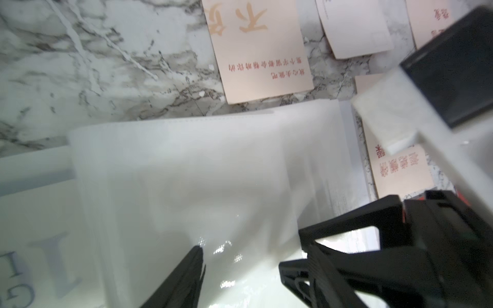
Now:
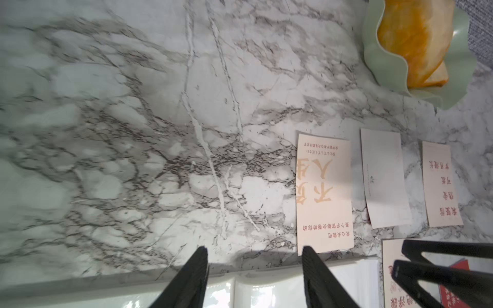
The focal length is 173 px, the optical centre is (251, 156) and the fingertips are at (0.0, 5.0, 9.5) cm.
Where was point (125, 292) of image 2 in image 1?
out of view
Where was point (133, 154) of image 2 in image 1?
out of view
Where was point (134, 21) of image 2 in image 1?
out of view
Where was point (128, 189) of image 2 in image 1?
out of view
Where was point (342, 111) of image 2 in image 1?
out of view
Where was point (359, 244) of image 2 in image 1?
[322, 85]
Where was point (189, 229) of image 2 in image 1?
[27, 86]
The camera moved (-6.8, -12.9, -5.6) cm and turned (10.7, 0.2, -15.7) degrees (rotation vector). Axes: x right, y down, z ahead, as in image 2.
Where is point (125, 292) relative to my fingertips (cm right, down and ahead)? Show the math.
In image 1: out of view, so can't triangulate
Estimated depth ≈ 14.5 cm
Right of the camera ≈ -10.7 cm
Down from the camera ≈ 10.7 cm
Offset = (right, down, depth) - fingertips = (-10.7, 10.7, 14.5) - (0.0, 5.0, 9.5) = (-10.7, 5.7, 5.0) cm
Between the fingers? no
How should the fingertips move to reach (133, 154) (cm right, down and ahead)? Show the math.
In image 1: out of view, so can't triangulate
Estimated depth ≈ 16.8 cm
Right of the camera = (x - centre x) * depth / focal length = (133 - 251) * 16.8 / 173 = -11.5 cm
Down from the camera = (y - centre y) * depth / focal length = (154 - 156) * 16.8 / 173 = -0.2 cm
Offset = (right, down, depth) - fingertips = (-11.5, -0.2, 16.8) - (0.0, 5.0, 9.5) = (-11.5, -5.2, 7.3) cm
Between the fingers? no
